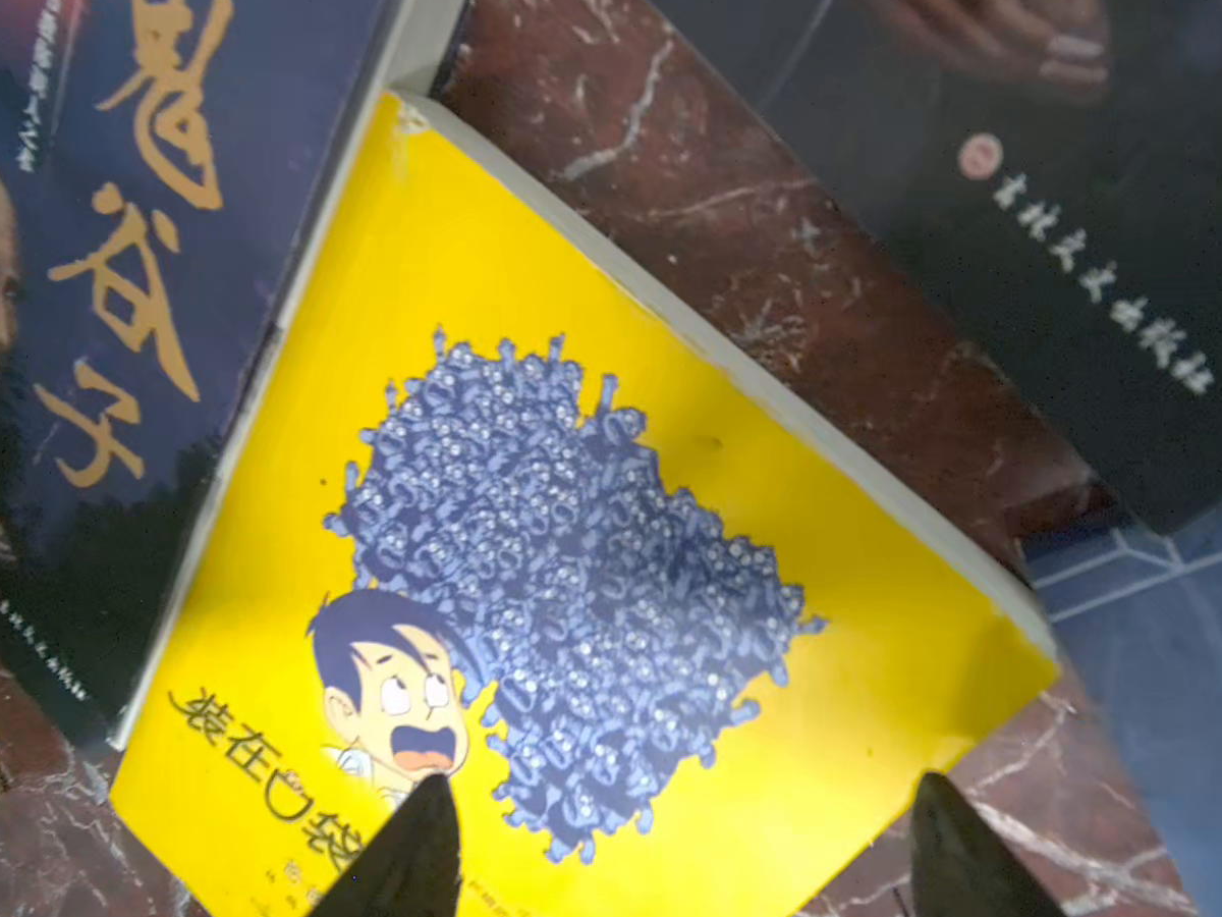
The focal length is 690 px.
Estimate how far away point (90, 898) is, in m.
0.24
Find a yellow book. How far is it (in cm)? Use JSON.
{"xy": [562, 573], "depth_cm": 13.3}
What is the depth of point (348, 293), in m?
0.14
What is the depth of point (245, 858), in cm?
18.4
